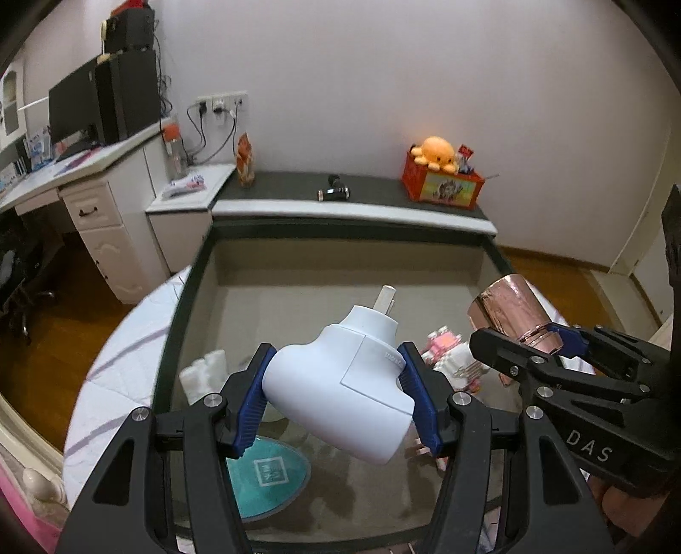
<question>Depth comparison between the surface at (482,401) and the surface at (285,160): which is farther?</question>
<answer>the surface at (285,160)</answer>
<question>Is the surface at (312,427) farther from the camera than the surface at (347,268)? Answer yes or no.</question>
<answer>no</answer>
<question>Please report the distance between the lens and the surface at (466,159). [cm]</question>
<answer>105 cm</answer>
<question>Verify: the surface at (173,273) has smaller depth from the camera than the surface at (316,387). Answer yes or no.</question>
<answer>no</answer>
<question>Q: distance between the surface at (312,427) and the surface at (482,401)? [cm]</question>
<answer>17 cm</answer>
<question>How much distance lies between the surface at (466,159) and the surface at (285,160), point to point? [cm]</question>
<answer>86 cm</answer>
<question>Next, the distance between the surface at (347,268) and the surface at (173,273). [cm]</question>
<answer>114 cm</answer>
